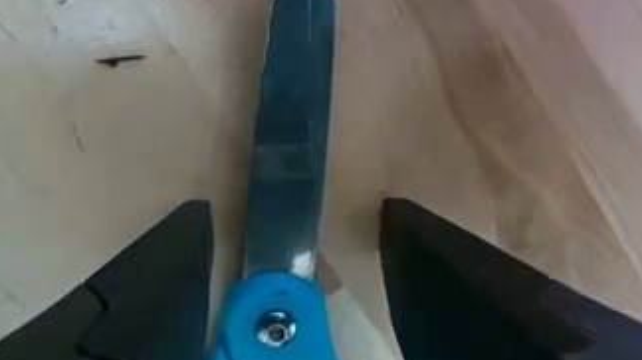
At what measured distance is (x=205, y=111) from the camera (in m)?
0.10

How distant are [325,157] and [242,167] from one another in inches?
0.54

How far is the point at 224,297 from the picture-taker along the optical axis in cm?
10.9

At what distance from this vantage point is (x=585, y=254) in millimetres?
118

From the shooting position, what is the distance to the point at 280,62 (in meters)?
0.10

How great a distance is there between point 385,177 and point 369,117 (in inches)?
0.41

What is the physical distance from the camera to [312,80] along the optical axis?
0.316ft

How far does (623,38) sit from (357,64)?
0.04 metres

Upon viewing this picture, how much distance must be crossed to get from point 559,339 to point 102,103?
0.07 meters

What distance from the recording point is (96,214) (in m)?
0.10

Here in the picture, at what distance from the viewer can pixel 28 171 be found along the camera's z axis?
0.326ft

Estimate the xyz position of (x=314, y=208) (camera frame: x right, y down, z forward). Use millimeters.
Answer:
(-1, 4, 102)

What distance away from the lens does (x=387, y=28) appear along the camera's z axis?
10.1 centimetres

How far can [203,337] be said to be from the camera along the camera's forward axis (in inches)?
3.95

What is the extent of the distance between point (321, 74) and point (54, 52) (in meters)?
0.04

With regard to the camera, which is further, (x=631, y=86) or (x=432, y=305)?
(x=631, y=86)

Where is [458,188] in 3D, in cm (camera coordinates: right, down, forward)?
(2.2, 0.1, 11.1)

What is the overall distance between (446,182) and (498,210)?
0.01 meters

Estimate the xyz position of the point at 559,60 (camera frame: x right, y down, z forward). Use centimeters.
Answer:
(3.8, -1.9, 10.6)
